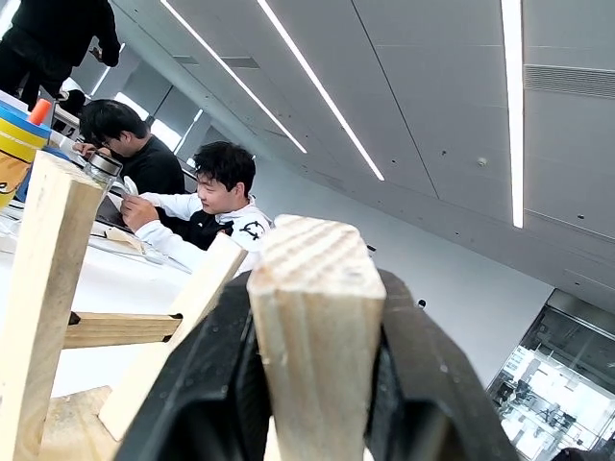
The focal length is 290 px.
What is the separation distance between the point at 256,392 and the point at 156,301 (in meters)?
0.629

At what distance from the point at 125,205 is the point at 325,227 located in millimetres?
1001

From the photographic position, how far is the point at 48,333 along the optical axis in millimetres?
171

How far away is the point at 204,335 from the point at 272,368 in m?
0.016

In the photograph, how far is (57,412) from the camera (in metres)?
0.255

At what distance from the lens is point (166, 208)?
4.053 feet

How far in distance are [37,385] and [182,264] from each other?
75.7cm

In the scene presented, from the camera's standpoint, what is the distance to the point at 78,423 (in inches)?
10.19

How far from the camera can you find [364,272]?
6.5 centimetres

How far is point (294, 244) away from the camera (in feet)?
0.246

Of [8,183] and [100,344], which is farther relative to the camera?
[8,183]

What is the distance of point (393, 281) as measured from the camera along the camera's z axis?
0.075m

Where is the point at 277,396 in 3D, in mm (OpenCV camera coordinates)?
(-8, 33, 66)

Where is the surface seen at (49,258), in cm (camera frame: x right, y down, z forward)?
(-14.3, 0.4, 15.7)

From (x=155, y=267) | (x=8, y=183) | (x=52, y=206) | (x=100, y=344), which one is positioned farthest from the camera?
(x=155, y=267)

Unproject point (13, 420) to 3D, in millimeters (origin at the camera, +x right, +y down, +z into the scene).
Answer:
(-186, 105, 175)

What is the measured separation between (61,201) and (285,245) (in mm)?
151

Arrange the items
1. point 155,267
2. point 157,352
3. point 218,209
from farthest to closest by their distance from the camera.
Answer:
point 218,209
point 155,267
point 157,352

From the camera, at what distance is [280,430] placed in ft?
0.231

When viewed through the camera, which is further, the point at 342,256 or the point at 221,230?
the point at 221,230

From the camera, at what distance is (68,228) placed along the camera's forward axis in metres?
0.158

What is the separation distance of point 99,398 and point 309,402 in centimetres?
33.6
